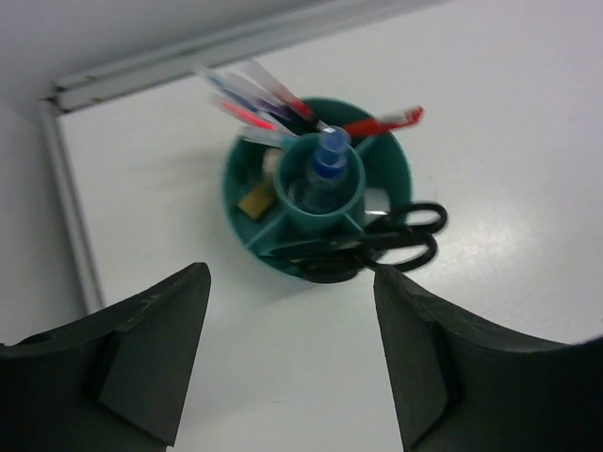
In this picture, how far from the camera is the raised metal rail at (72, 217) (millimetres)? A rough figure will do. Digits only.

397

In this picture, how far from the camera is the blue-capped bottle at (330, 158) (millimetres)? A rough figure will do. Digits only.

237

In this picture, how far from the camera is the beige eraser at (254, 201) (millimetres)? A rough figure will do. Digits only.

334

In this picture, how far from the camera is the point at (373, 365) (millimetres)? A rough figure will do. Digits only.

349

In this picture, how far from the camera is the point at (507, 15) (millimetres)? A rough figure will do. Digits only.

419

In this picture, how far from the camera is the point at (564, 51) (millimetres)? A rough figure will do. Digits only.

411

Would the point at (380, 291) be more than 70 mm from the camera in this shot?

yes

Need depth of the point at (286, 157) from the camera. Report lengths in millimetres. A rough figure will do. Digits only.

265

